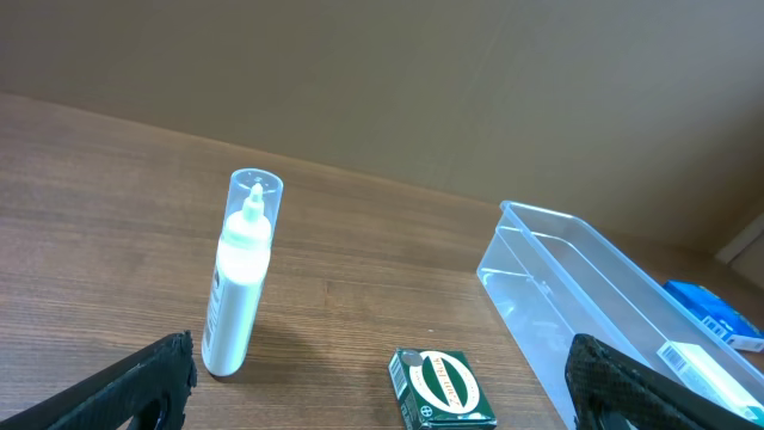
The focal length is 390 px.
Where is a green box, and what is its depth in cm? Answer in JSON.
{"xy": [442, 388], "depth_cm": 28.1}
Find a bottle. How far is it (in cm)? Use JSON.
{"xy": [240, 281], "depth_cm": 21.9}
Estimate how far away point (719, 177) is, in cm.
77.0
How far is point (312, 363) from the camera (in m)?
0.295
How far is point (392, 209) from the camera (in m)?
0.563
